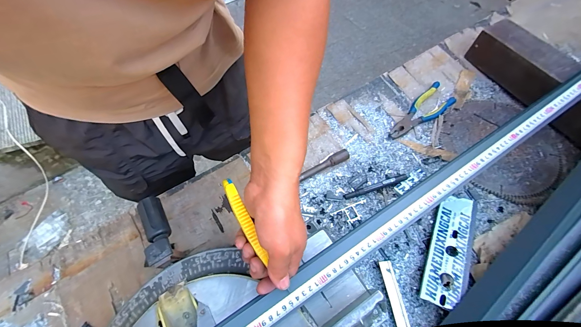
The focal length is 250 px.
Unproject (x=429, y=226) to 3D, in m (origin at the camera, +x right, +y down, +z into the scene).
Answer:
(0.264, 0.120, 0.480)

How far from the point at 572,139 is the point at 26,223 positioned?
6.616 feet

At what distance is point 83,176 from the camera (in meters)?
1.304

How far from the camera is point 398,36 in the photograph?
5.554 feet

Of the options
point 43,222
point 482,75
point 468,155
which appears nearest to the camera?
point 468,155

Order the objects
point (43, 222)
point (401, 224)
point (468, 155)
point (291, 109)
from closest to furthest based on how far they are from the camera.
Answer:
1. point (291, 109)
2. point (401, 224)
3. point (468, 155)
4. point (43, 222)

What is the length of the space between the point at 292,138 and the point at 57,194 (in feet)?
5.053

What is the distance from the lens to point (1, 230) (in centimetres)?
121.3

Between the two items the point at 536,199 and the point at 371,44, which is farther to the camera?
the point at 371,44

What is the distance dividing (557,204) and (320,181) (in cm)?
54.3

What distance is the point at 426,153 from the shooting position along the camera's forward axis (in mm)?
554

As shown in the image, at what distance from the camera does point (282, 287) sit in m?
0.309

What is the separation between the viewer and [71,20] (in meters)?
0.190

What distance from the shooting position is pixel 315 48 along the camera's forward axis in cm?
29.4

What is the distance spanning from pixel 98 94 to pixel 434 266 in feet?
1.883

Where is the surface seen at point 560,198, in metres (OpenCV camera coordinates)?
(0.594, 0.076, 0.557)

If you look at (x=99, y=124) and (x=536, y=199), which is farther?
(x=536, y=199)

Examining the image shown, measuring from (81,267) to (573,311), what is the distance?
2.575ft

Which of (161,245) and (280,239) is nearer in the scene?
(280,239)

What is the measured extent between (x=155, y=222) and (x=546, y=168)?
2.549 ft

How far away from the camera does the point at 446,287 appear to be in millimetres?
405

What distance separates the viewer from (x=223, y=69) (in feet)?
1.587

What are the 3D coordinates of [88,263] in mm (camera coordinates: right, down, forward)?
(-362, 179, 454)
